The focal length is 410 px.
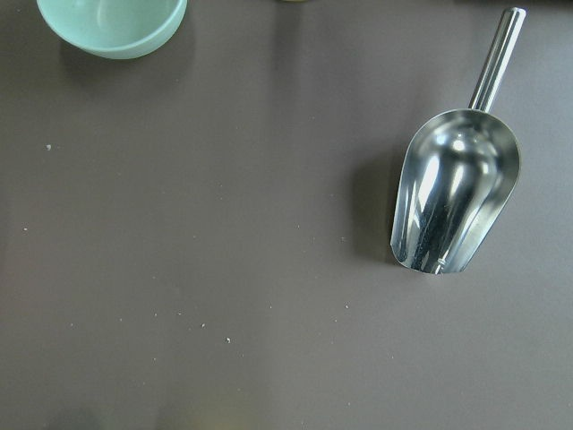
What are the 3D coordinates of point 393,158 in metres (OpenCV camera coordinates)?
(0.101, -0.053, 0.393)

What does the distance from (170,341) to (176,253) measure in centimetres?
8.0

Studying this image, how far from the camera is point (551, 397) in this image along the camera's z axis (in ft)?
1.207

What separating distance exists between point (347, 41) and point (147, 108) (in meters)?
0.207

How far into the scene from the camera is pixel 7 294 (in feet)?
1.273

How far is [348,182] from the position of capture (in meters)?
0.392

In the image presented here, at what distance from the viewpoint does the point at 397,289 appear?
1.250ft

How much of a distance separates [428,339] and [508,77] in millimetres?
261

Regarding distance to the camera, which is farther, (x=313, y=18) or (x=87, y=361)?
(x=313, y=18)

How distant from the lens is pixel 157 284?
0.386 m

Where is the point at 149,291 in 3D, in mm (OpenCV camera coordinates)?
(-128, 73, 386)

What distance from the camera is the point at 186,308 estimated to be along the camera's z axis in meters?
0.383

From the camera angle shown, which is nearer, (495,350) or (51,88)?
(495,350)

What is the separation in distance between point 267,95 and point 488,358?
31.9cm

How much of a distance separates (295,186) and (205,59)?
0.506 ft

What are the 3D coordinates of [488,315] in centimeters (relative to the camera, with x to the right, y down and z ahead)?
(18.3, 9.3, 37.7)

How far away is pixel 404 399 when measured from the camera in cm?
37.1

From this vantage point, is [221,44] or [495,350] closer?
[495,350]

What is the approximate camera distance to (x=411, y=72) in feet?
1.316

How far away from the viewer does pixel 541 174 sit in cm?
38.8

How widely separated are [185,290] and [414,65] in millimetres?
307
